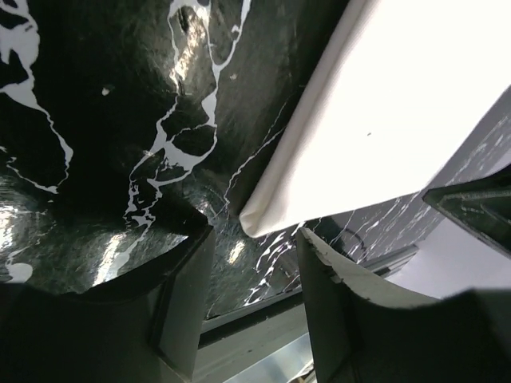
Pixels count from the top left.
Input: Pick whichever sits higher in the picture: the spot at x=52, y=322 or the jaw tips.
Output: the jaw tips
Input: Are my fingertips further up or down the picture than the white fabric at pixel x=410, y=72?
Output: down
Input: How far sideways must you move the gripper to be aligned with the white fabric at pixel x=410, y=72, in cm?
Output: 7.7cm right
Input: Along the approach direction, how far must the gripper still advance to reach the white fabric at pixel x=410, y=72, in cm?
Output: approximately 6.1cm
